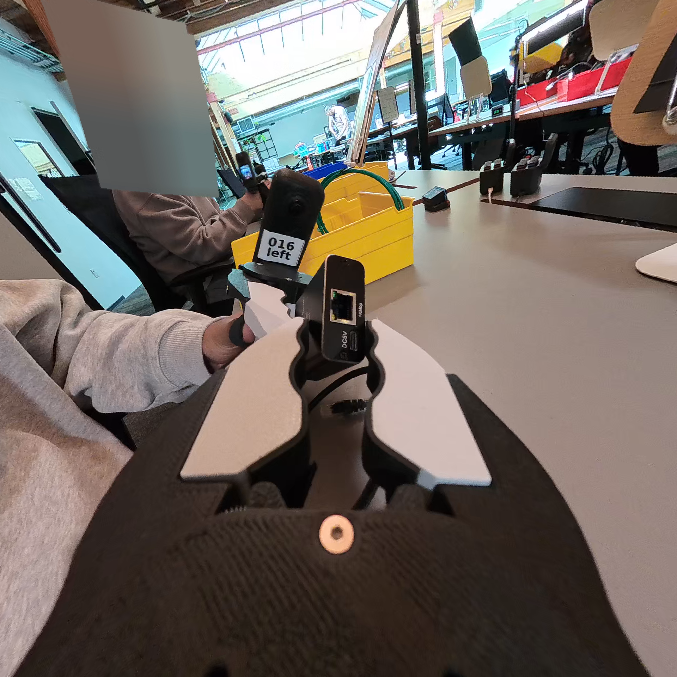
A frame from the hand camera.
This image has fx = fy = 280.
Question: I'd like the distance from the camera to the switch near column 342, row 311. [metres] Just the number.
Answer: 0.128

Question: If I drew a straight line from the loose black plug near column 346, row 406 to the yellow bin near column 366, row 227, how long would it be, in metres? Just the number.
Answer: 0.267

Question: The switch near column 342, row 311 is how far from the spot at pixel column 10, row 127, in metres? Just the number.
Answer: 5.388

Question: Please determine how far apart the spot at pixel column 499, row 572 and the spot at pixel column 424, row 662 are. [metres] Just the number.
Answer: 0.018

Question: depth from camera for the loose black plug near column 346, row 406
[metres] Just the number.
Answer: 0.260

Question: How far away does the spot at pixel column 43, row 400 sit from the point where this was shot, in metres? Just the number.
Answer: 0.281

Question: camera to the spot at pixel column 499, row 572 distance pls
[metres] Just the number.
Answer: 0.046

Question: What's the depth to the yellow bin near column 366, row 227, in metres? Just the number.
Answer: 0.406

